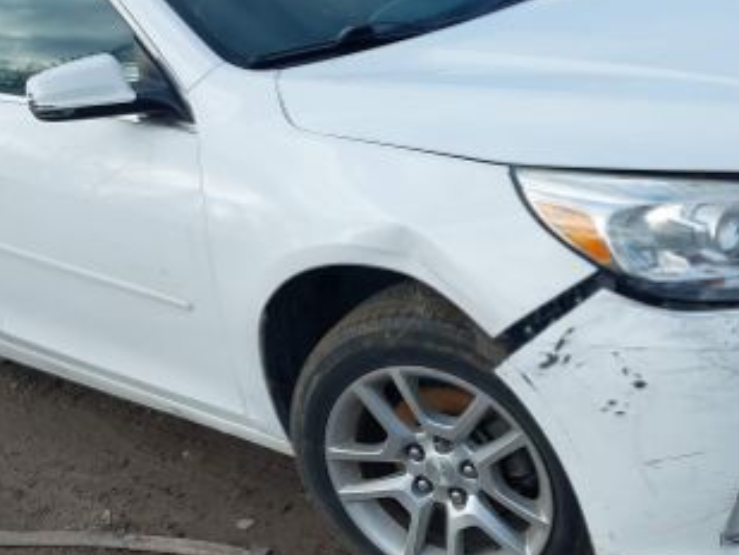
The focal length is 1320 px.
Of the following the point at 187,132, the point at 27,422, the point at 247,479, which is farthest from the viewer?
the point at 27,422

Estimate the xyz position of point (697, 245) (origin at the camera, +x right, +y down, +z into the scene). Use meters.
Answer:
(0.60, -0.06, 2.38)

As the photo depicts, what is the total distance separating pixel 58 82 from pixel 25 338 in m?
1.14

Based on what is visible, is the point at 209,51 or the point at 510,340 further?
the point at 209,51

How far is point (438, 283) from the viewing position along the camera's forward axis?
2616 millimetres

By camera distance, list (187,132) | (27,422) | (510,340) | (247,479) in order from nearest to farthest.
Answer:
1. (510,340)
2. (187,132)
3. (247,479)
4. (27,422)

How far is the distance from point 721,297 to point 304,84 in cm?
110

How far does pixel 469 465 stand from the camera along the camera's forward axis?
9.24 feet

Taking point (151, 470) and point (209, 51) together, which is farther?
point (151, 470)

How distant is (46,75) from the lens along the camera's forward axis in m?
3.11

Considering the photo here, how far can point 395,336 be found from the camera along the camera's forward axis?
2746 millimetres

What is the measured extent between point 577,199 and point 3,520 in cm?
219

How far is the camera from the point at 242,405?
327 cm

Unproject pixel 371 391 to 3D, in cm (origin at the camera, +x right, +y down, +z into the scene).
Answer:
(1, 25, 291)

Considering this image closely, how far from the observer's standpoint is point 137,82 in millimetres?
3205

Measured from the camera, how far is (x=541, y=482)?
8.71 ft

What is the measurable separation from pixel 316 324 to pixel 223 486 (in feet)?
2.89

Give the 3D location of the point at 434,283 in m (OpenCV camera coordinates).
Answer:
(0.13, 0.01, 2.63)

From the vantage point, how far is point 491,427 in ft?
9.17

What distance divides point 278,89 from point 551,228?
825mm

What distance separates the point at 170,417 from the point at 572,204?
7.09 feet

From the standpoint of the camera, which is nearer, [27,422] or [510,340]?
[510,340]

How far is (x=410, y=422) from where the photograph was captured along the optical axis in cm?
293
